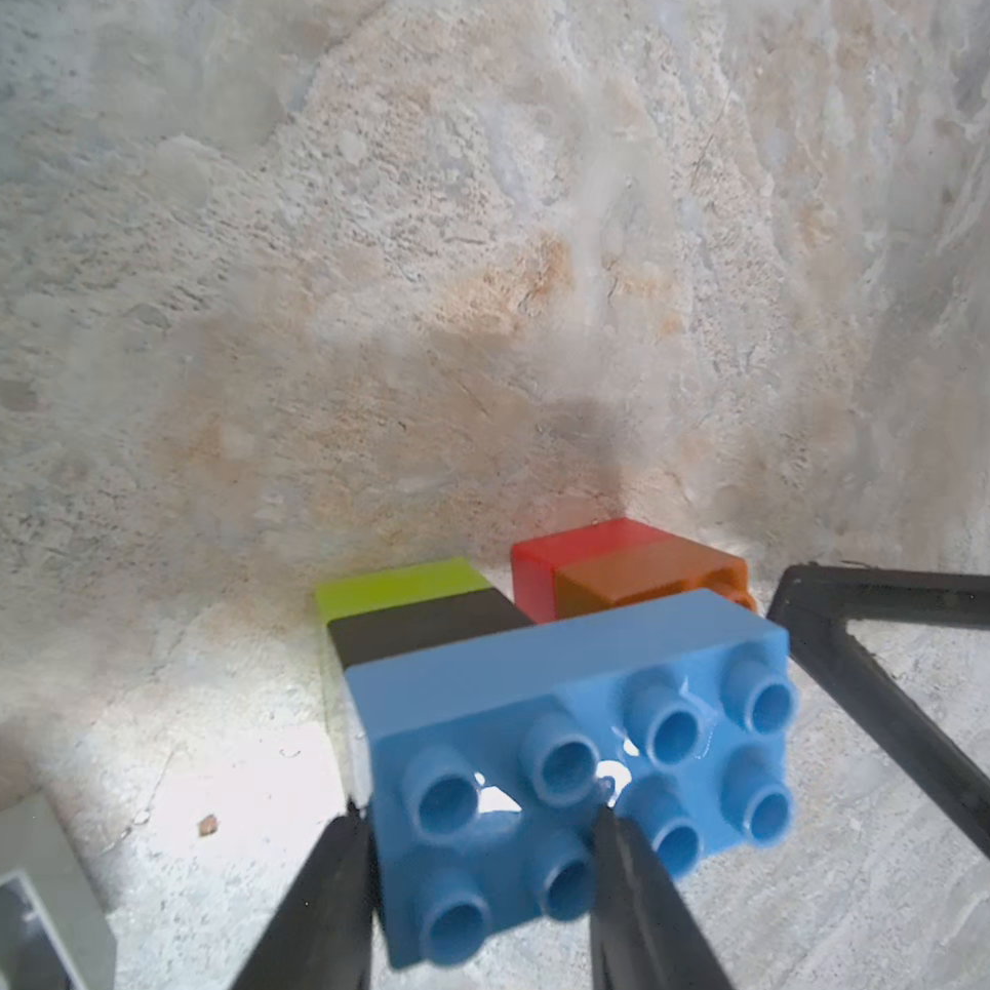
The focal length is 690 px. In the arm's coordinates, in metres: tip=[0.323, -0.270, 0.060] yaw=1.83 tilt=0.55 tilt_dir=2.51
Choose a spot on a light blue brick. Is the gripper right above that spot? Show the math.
Light blue brick: pixel (567, 681)
Spot straight below the gripper: (489, 845)
Offset right in the picture: about 0.006 m
Offset up in the picture: about 0.025 m
Picture right, in the arm's axes = (cos(yaw), sin(yaw)) = (cos(1.83), sin(1.83)) = (-0.256, 0.967)
Picture up, in the arm's axes = (-sin(yaw), cos(yaw)) = (-0.967, -0.256)
Move = offset right * picture right + offset up * picture up = 0.006 * (-0.256, 0.967) + 0.025 * (-0.967, -0.256) = (-0.026, -0.001) m
New position = tip + move = (0.323, -0.270) + (-0.026, -0.001) = (0.297, -0.271) m
Distance to move = sqrt((-0.026)^2 + (-0.001)^2) = 0.026 m
Lined up (within 0.02 m)? 0.026 >= 0.02, so no
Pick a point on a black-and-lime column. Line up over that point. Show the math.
Black-and-lime column: pixel (418, 619)
Spot straight below the gripper: (489, 845)
Offset right in the picture: about -0.002 m
Offset up in the picture: about 0.023 m
Picture right, in the arm's axes = (cos(yaw), sin(yaw)) = (cos(1.83), sin(1.83)) = (-0.256, 0.967)
Picture up, in the arm's axes = (-sin(yaw), cos(yaw)) = (-0.967, -0.256)
Move = offset right * picture right + offset up * picture up = -0.002 * (-0.256, 0.967) + 0.023 * (-0.967, -0.256) = (-0.022, -0.008) m
New position = tip + move = (0.323, -0.270) + (-0.022, -0.008) = (0.301, -0.278) m
Distance to move = sqrt((-0.022)^2 + (-0.008)^2) = 0.023 m
Lined up before moving (within 0.02 m)? 0.023 >= 0.02, so no
